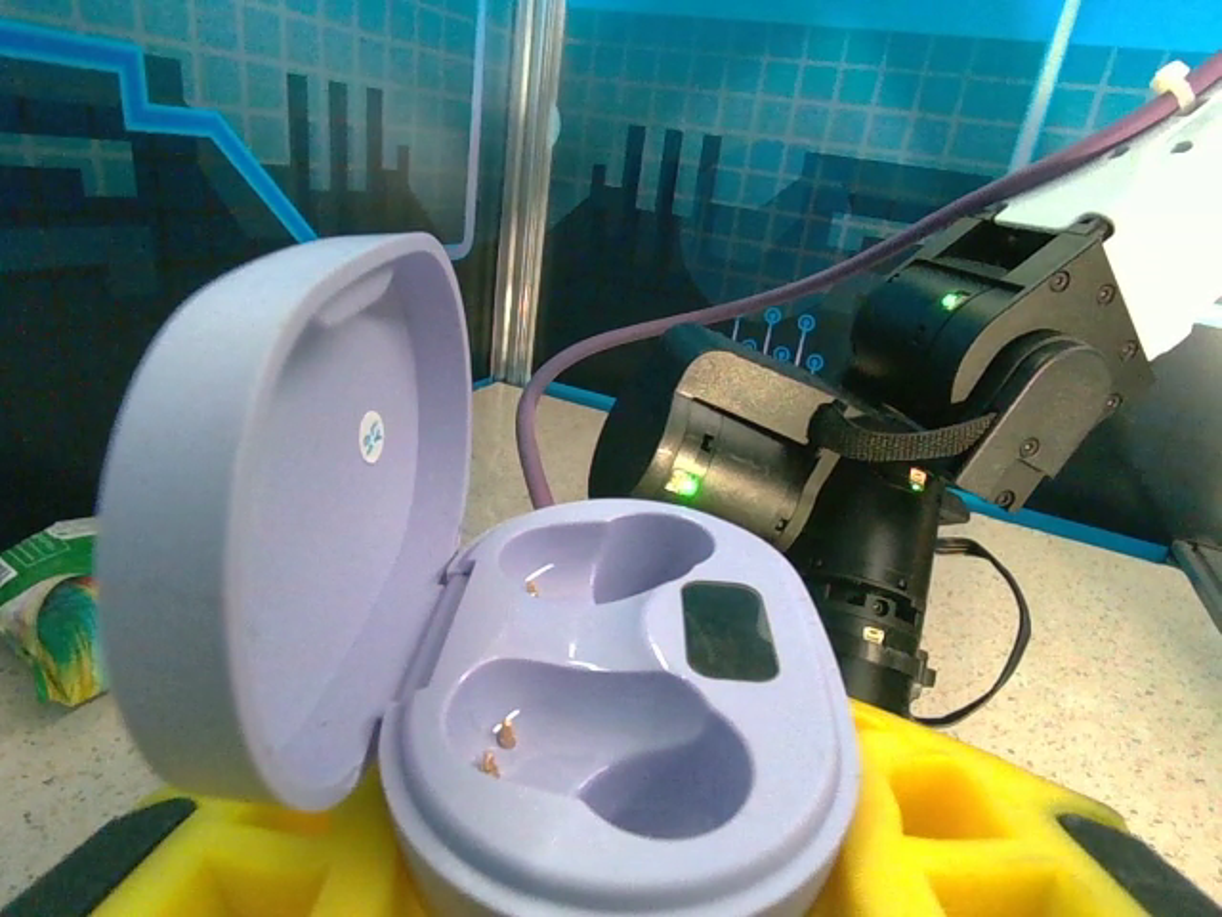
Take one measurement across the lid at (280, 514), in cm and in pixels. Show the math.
True size ~ 4.1 cm
Endpoints: (242, 795), (317, 242)
Size in pixels = sqrt((317 - 242)**2 + (795 - 242)**2) = 558 px
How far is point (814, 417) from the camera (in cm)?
23.2
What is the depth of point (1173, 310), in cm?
23.0
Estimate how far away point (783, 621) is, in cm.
7.1
